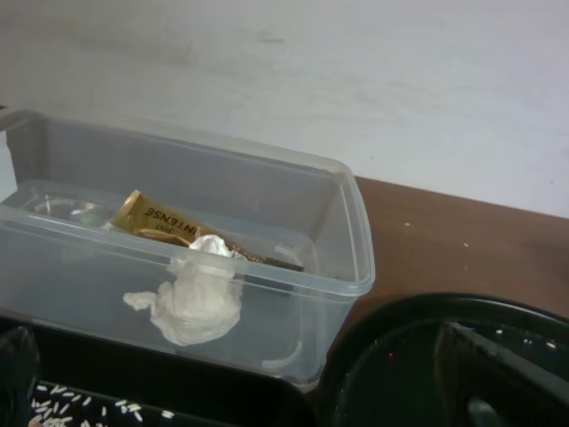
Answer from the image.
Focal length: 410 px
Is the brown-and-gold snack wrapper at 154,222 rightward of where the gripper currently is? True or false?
False
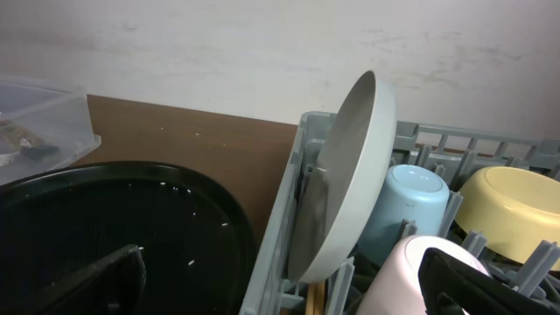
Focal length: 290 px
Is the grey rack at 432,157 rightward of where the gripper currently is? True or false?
True
